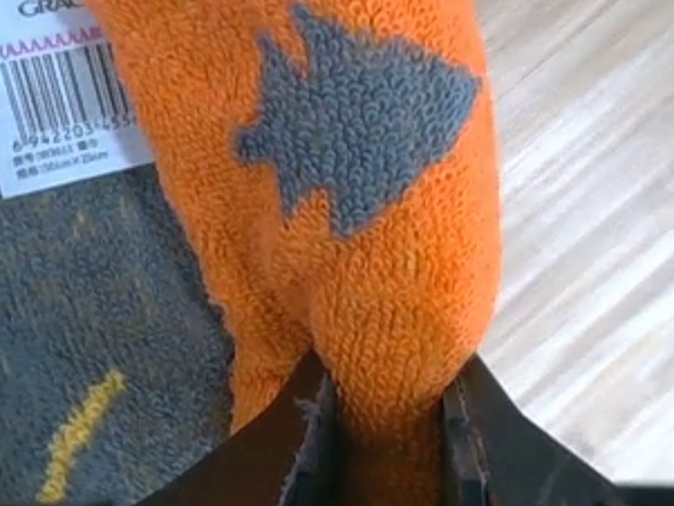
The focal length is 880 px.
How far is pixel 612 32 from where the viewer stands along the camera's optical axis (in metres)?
0.171

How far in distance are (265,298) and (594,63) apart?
0.085 meters

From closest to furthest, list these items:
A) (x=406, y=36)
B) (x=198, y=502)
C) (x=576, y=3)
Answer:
1. (x=198, y=502)
2. (x=406, y=36)
3. (x=576, y=3)

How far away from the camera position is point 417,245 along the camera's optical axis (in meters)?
0.110

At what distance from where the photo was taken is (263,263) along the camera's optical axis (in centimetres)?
12.5

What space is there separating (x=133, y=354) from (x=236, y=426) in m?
0.020

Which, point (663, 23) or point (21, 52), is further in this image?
point (663, 23)

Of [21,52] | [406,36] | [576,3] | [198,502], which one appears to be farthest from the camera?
[576,3]

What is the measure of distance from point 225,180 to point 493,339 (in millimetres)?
75

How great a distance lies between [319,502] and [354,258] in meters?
0.031

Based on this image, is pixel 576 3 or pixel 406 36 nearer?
pixel 406 36

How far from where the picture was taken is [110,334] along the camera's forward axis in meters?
0.140

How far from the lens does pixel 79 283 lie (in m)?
0.138

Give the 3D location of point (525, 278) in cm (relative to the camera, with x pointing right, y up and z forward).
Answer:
(3.8, -0.5, 17.5)

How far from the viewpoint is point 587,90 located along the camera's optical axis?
0.172 metres

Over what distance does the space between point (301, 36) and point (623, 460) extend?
0.405 ft

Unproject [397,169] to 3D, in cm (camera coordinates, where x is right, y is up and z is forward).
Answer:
(0.8, 1.0, 10.8)

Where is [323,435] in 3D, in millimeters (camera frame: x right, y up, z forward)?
(-1, -21, 104)

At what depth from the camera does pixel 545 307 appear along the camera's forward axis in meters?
0.177

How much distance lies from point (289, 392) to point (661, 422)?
0.104 meters

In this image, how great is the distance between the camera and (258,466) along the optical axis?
0.298ft

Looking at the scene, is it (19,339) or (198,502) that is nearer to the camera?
(198,502)

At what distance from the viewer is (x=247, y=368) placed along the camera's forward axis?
5.53 inches
